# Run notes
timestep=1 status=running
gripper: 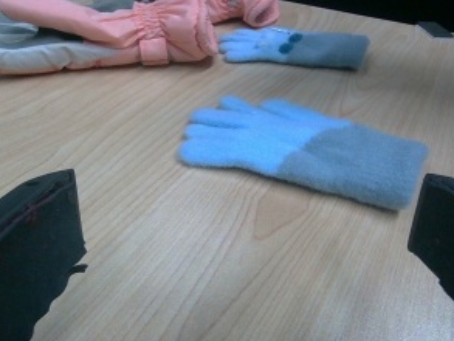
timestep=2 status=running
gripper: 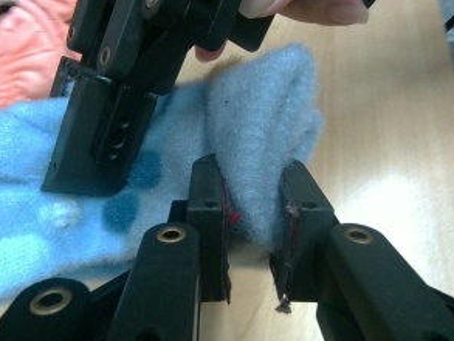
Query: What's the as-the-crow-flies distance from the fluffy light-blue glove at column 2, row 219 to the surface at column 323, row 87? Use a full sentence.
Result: In the real scene, the fluffy light-blue glove at column 2, row 219 and the surface at column 323, row 87 are separated by 20.8 cm, point to point.
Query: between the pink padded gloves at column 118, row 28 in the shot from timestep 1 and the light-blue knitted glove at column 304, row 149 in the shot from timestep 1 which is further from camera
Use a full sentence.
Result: For the pink padded gloves at column 118, row 28 in the shot from timestep 1 versus the light-blue knitted glove at column 304, row 149 in the shot from timestep 1, the deeper object is the pink padded gloves.
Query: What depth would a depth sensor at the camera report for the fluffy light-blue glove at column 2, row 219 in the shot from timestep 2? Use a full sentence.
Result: The fluffy light-blue glove at column 2, row 219 in the shot from timestep 2 appears at a camera distance of 8.8 cm.
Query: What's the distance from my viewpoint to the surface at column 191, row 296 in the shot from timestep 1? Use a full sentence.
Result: The surface at column 191, row 296 in the shot from timestep 1 lies at roughly 13.3 cm from the camera.
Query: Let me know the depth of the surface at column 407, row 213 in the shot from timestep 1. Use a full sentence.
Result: The camera is separated from the surface at column 407, row 213 in the shot from timestep 1 by 17.2 cm.
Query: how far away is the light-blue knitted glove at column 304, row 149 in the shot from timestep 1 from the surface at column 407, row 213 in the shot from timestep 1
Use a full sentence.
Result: The actual distance between the surface at column 407, row 213 in the shot from timestep 1 and the light-blue knitted glove at column 304, row 149 in the shot from timestep 1 is close to 6.0 cm.
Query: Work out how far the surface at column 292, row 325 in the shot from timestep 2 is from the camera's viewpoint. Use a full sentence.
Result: The range from the camera to the surface at column 292, row 325 in the shot from timestep 2 is 16.5 cm.
